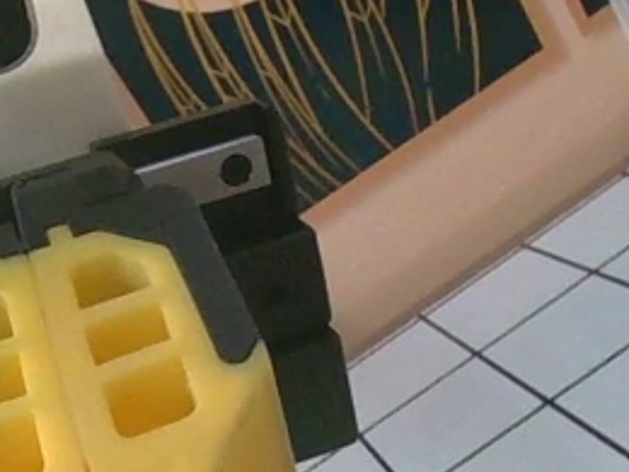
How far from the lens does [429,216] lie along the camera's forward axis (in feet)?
2.734

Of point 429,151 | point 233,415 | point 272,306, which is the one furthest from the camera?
point 429,151

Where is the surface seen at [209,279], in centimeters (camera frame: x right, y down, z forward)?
(-1.4, 0.6, 12.8)

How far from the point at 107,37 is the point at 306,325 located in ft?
1.975

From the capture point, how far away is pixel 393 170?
2.685ft

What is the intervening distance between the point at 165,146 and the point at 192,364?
0.066 m

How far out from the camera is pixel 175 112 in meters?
0.760

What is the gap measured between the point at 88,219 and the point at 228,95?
0.640 metres

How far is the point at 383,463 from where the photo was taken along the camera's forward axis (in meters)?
0.625

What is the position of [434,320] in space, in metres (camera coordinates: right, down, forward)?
(0.092, 0.067, 0.764)

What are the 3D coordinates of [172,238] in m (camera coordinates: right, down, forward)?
(-0.020, 0.000, 0.136)

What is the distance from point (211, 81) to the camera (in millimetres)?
765

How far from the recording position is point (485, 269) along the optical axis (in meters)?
0.790

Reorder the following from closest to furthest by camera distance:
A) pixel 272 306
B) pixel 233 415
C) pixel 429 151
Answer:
pixel 233 415 < pixel 272 306 < pixel 429 151

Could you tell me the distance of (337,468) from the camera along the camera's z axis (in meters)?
0.647

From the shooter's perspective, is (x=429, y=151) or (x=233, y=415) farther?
(x=429, y=151)

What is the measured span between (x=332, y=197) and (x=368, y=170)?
37mm

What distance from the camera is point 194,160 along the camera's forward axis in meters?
0.173

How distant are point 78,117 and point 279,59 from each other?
616mm

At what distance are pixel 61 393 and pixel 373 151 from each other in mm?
707

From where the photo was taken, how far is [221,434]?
10.7 cm

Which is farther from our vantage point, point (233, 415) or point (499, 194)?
point (499, 194)
